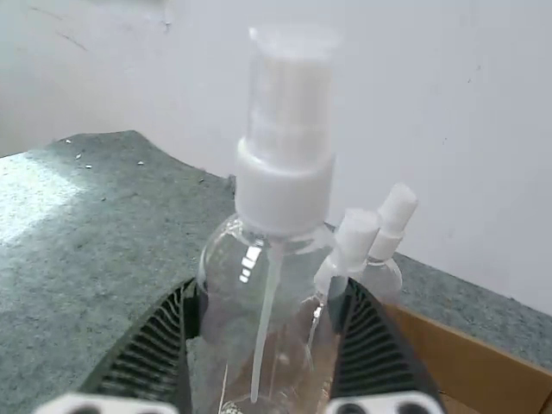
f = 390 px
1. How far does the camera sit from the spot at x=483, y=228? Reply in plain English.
The spot at x=483, y=228 has a depth from the camera of 14.2 inches.
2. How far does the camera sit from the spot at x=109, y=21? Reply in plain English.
The spot at x=109, y=21 has a depth from the camera of 22.8 inches.
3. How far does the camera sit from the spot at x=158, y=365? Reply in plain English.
The spot at x=158, y=365 has a depth from the camera of 3.4 inches.
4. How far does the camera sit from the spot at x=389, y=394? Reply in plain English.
The spot at x=389, y=394 has a depth from the camera of 3.1 inches.
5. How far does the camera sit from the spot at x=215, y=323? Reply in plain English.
The spot at x=215, y=323 has a depth from the camera of 4.7 inches.
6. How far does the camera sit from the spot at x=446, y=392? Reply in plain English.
The spot at x=446, y=392 has a depth from the camera of 10.3 inches.
